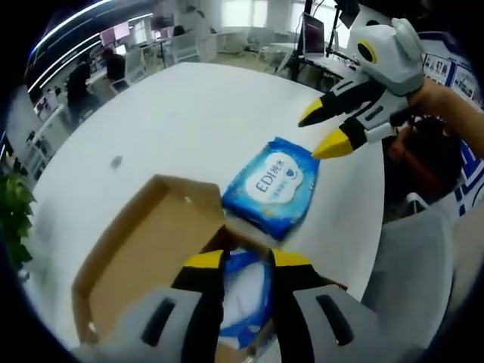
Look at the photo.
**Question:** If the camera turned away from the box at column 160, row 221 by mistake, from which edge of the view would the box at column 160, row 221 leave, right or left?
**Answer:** Left

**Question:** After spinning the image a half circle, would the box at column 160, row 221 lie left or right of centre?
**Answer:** Right

